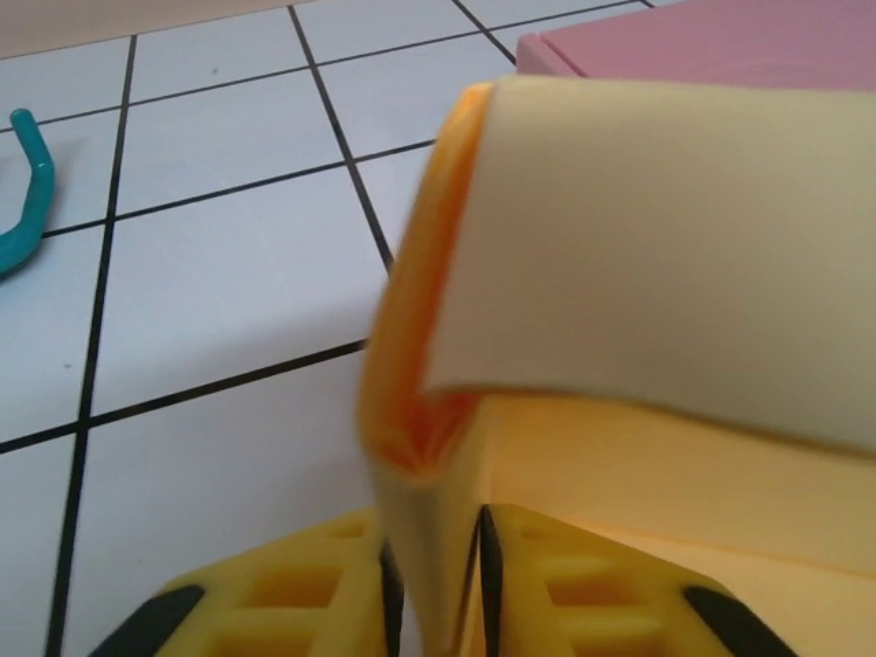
> If the gripper had to move its fingertip point to the teal handle, what x, y, z displacement in m along the camera axes (x right, y down, z forward) would that be?
(-0.157, -0.068, 0.107)
